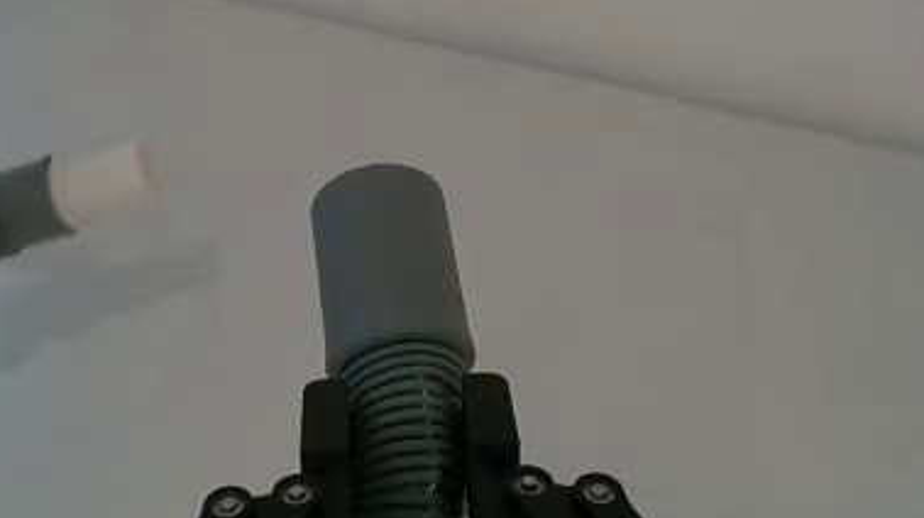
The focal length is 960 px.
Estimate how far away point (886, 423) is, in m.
0.31
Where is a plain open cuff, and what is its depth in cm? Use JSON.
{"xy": [389, 265], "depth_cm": 17.4}
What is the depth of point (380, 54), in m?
0.52
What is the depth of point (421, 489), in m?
0.16
